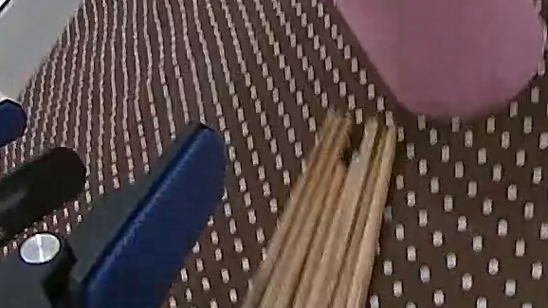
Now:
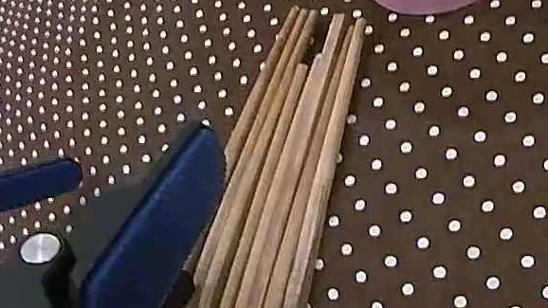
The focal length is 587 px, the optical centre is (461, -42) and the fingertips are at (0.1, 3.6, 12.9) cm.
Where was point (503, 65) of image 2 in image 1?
[523, 166]
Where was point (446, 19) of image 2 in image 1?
[470, 125]
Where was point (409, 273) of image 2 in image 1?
out of view
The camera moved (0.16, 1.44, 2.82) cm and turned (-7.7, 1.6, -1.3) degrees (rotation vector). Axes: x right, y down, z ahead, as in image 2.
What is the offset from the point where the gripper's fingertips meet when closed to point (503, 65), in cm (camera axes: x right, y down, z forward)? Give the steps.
In image 1: (523, 166)
Lens distortion: too large to triangulate
Estimated depth: about 20.9 cm
Right of the camera = (x - centre x) * depth / focal length = (503 - 461) * 20.9 / 587 = 1.5 cm
Down from the camera = (y - centre y) * depth / focal length = (65 - (-42)) * 20.9 / 587 = 3.8 cm
From the fingertips = (right, down, depth) - fingertips = (1.5, 3.8, 20.9) - (0.1, 3.6, 12.9) = (1.4, 0.2, 8.0) cm
If I closed now, would that point be between the fingertips? no
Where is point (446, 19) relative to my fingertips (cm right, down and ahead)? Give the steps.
In image 1: (470, 125)
Lens distortion: too large to triangulate
Estimated depth: about 23.3 cm
Right of the camera = (x - centre x) * depth / focal length = (446 - 461) * 23.3 / 587 = -0.6 cm
Down from the camera = (y - centre y) * depth / focal length = (19 - (-42)) * 23.3 / 587 = 2.4 cm
From the fingertips = (right, down, depth) - fingertips = (-0.6, 2.4, 23.3) - (0.1, 3.6, 12.9) = (-0.7, -1.2, 10.4) cm
If I closed now, would that point be between the fingertips? no
